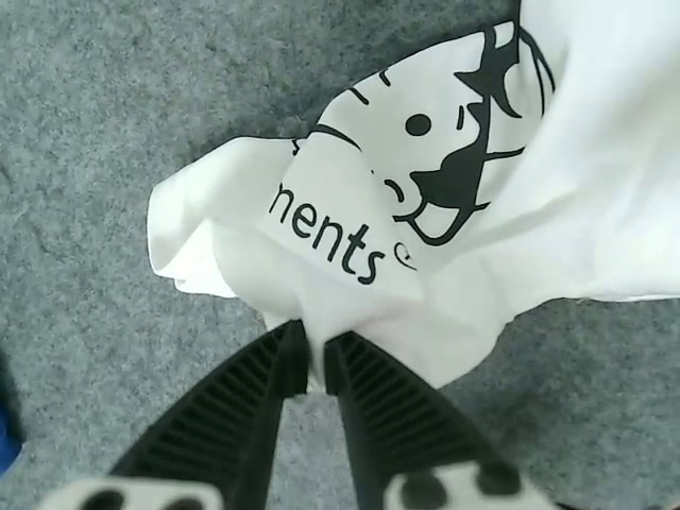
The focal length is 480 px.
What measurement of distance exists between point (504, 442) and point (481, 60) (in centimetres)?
17.6

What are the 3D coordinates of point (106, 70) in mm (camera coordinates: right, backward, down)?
(-113, -234, -90)

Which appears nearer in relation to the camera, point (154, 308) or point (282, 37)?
point (282, 37)

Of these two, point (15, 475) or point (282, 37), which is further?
point (15, 475)

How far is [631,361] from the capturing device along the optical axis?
222mm

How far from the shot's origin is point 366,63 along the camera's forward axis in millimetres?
219

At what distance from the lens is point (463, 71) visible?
0.196m

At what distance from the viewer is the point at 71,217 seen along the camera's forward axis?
0.246 metres

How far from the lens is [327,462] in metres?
0.246

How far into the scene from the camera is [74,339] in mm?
255

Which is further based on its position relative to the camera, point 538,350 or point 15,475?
point 15,475

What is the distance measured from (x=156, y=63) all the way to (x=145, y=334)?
135 millimetres

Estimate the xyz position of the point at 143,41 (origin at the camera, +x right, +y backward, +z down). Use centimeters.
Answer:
(-9.3, -23.0, -10.2)

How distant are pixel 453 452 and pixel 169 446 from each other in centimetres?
4.9

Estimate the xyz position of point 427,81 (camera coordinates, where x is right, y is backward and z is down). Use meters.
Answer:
(0.036, -0.196, -0.071)

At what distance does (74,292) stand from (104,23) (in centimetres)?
13.5

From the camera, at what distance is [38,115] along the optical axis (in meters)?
0.242

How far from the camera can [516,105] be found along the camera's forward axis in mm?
192

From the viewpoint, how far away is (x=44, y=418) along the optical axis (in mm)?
263

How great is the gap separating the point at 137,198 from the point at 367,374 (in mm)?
178
